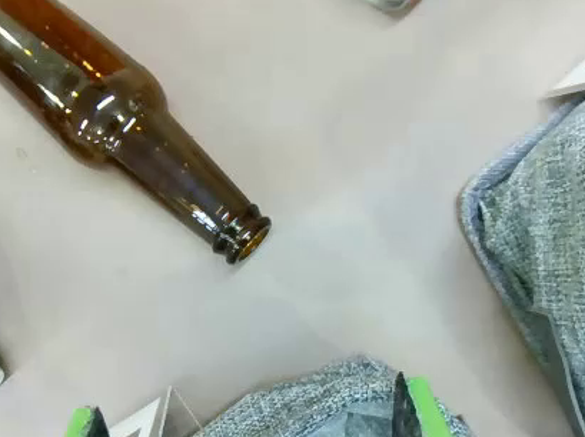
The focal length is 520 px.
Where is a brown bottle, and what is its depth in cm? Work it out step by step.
Position in the image: (115, 119)
Endpoints: (84, 158), (158, 84)
Apparent span = sqrt((158 - 84)^2 + (158 - 84)^2) = 105 px
Physical span ≈ 4.8 cm
Distance from the camera = focal length * physical span / apparent span = 520 * 4.8 / 105 = 23.8 cm
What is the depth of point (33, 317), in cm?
26.2
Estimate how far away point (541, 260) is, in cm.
16.9
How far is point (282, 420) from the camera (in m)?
0.176
